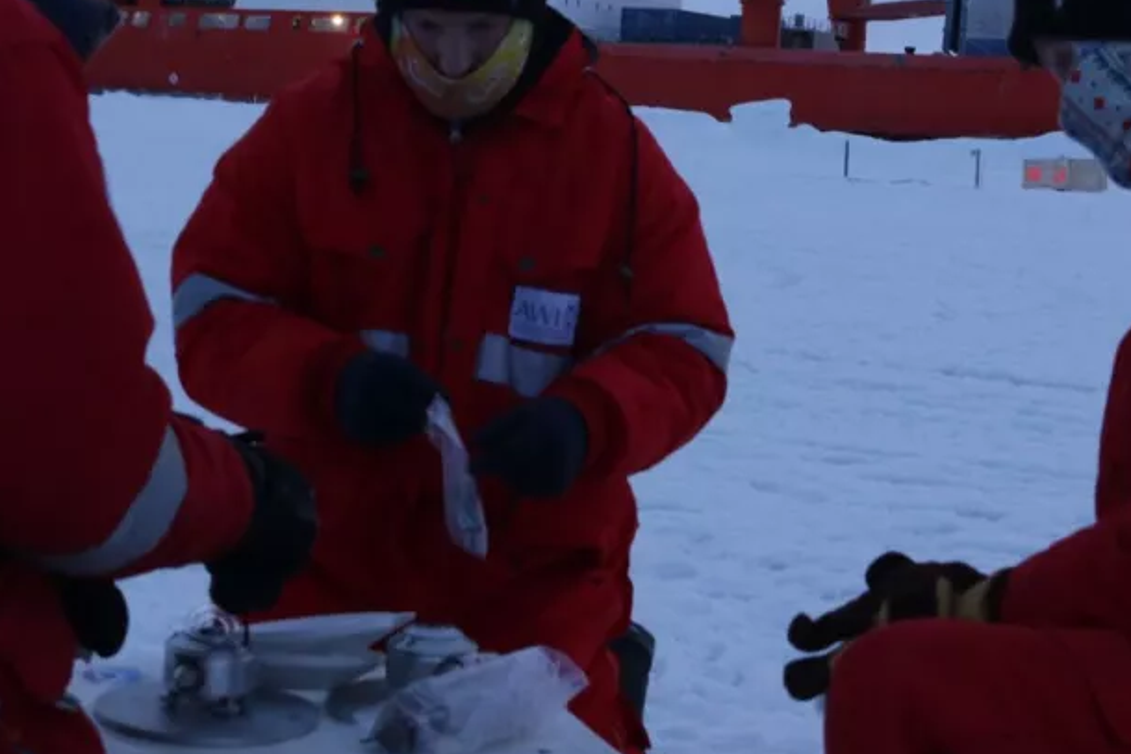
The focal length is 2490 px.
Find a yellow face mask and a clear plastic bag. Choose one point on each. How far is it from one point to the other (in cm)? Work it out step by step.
Yellow face mask: at (468, 86), depth: about 307.1 cm
Clear plastic bag: at (477, 706), depth: about 247.1 cm
Offset in the image plane: about 64.3 cm
Depth offset = 307.1 - 247.1 = 60.0 cm
Total distance = sqrt(offset in the image plane^2 + depth offset^2) = sqrt(64.3^2 + 60.0^2) = 87.9 cm
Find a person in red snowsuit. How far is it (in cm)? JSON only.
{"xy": [464, 293], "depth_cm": 311.5}
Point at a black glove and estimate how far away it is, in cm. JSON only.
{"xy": [885, 606], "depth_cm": 253.2}
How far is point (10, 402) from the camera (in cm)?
208.3
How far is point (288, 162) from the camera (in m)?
3.18
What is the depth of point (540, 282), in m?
3.15
